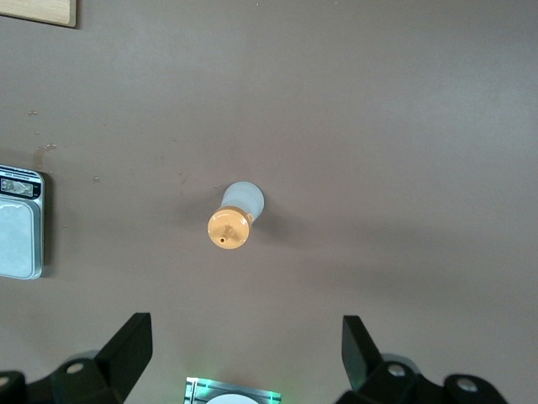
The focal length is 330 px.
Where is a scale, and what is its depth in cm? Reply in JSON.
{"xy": [21, 185], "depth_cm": 55.2}
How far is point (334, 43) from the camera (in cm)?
49.6
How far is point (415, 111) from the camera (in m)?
0.514
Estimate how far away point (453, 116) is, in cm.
51.4
